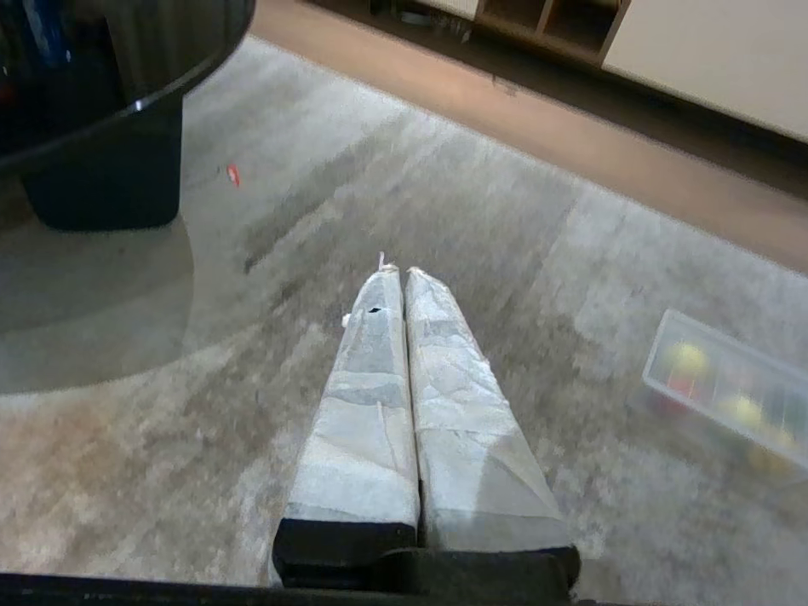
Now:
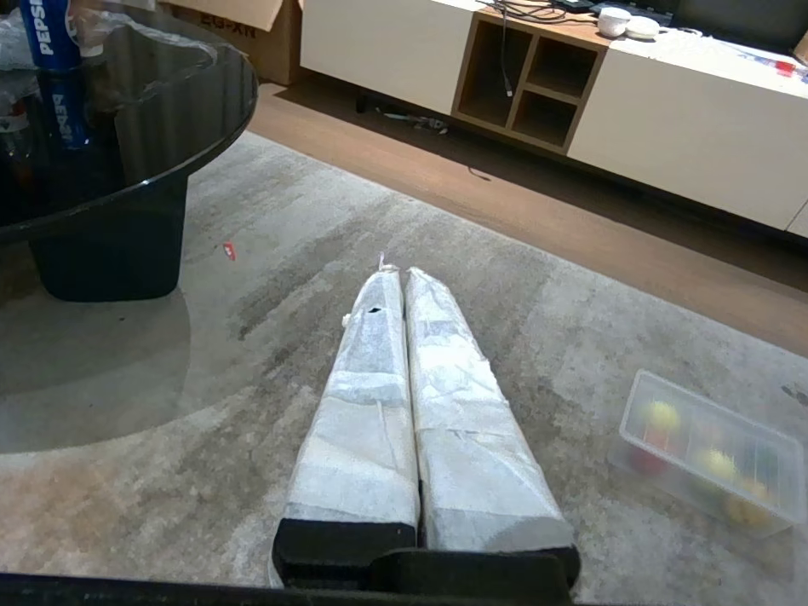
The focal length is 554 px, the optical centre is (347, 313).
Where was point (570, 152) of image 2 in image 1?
[605, 62]
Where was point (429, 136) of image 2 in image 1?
[450, 41]
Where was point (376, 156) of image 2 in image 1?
[392, 65]
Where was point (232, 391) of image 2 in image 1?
[238, 329]
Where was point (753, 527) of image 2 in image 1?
[773, 474]
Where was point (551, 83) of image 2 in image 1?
out of view
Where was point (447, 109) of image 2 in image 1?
[471, 9]
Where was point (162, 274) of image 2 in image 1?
[161, 202]
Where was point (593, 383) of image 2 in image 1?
[617, 321]
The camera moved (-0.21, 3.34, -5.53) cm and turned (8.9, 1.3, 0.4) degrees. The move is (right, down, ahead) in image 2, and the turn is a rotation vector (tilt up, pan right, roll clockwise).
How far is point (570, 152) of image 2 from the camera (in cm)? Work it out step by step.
Same point in image 1: (605, 62)
Lens distortion: small
Corrected for the turn = (605, 62) rotated by (-8.9, -1.3, -0.4) degrees = (575, 160)
Parallax in y = 160 - 152 = 8 px, too small to triangulate
Depth by eye ≈ 156.6 cm
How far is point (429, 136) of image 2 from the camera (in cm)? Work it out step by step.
Same point in image 1: (450, 41)
Lens distortion: small
Corrected for the turn = (450, 41) rotated by (-8.9, -1.3, -0.4) degrees = (430, 141)
Parallax in y = 141 - 136 = 5 px, too small to triangulate
Depth by eye ≈ 179.7 cm
